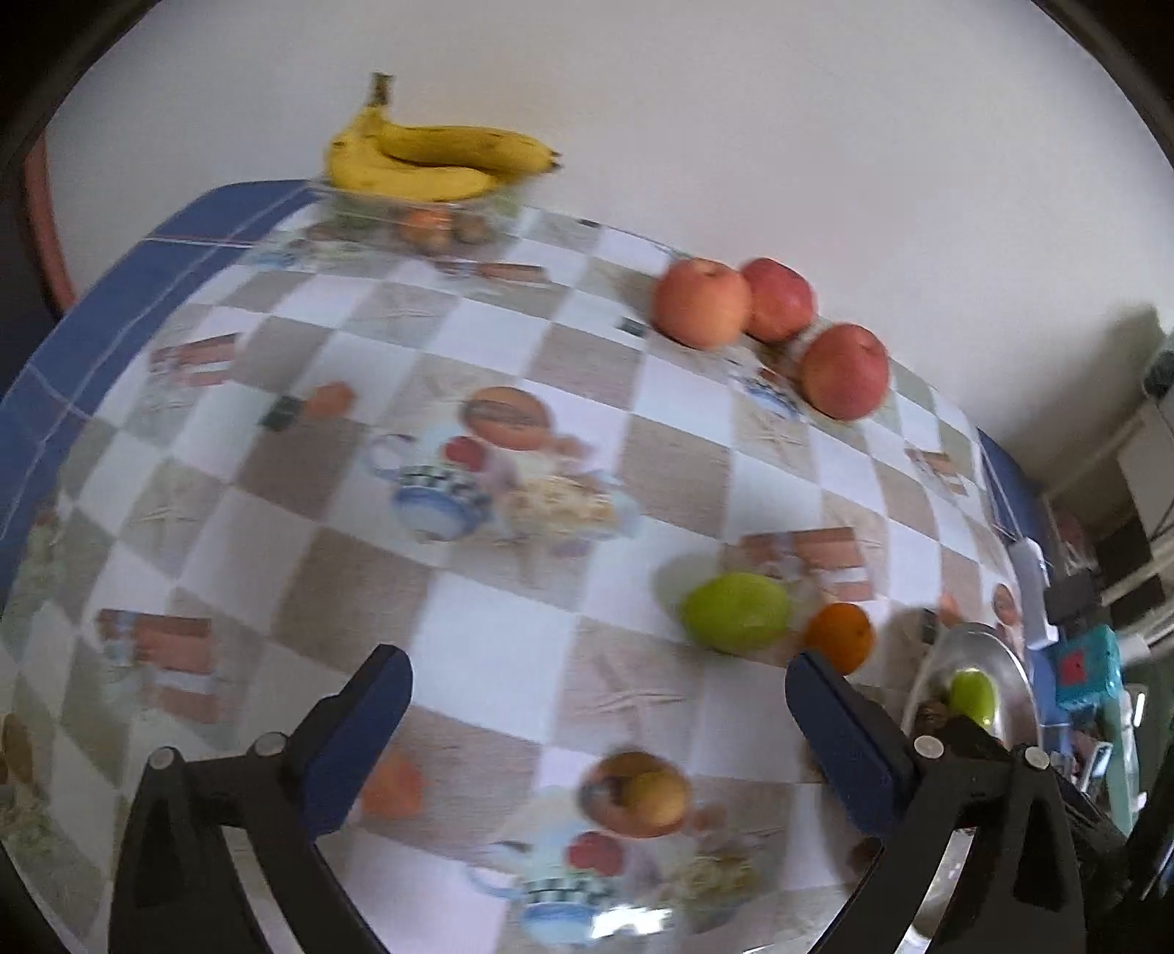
1. In three-dimensional space, how far apart are the small green fruit at pixel (735, 610) and the metal bowl at pixel (963, 647)?
It's about 20.7 centimeters.
2. What distance is the small green fruit at pixel (735, 610) from the camera at?
Around 18.7 centimeters.
3. How wide is the small green fruit at pixel (735, 610), for grasping purposes?
3.6 centimeters
